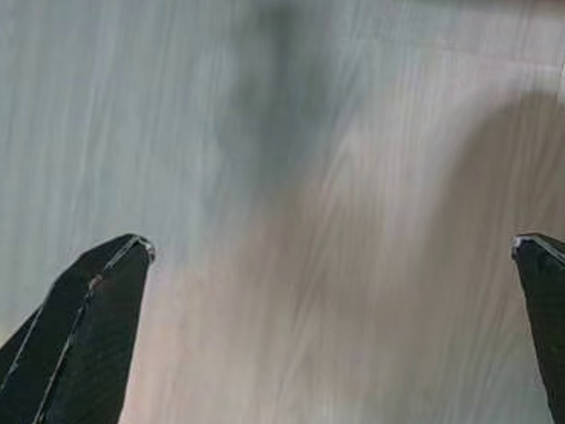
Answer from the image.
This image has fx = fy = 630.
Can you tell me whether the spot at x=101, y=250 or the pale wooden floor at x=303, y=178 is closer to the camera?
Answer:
The nearer one is the spot at x=101, y=250.
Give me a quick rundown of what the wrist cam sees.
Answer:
Two dark, pointed gripper fingers come in from the lower left and right edges, spread wide apart. Between and beyond them is a pale, slightly blurry surface with soft shadows across it. No obvious object sits between the fingers.
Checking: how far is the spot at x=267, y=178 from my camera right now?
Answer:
It's 64.0 centimetres away.
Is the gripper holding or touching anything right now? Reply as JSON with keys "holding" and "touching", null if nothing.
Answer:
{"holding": null, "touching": null}
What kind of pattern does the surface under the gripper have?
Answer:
Streaky wood grain
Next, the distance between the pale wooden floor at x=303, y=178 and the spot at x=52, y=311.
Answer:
Approximately 55.0 centimetres.
